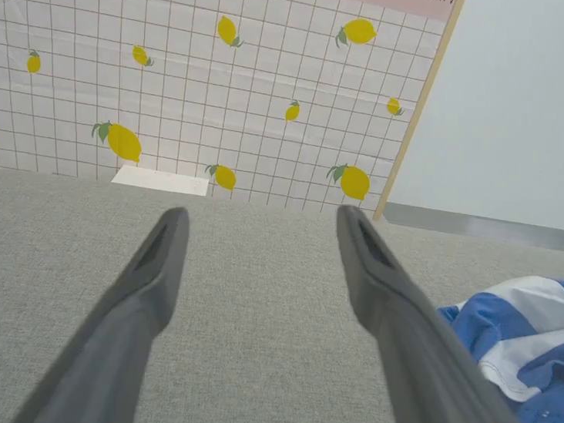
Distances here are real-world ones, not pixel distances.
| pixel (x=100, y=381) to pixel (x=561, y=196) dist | 151cm |
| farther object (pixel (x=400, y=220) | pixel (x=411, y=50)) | Pixel (x=400, y=220) |
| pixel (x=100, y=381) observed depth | 6cm |
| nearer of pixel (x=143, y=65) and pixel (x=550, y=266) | Pixel (x=550, y=266) |
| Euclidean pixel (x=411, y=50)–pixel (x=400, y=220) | 58cm |
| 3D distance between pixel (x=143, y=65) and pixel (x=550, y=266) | 80cm |
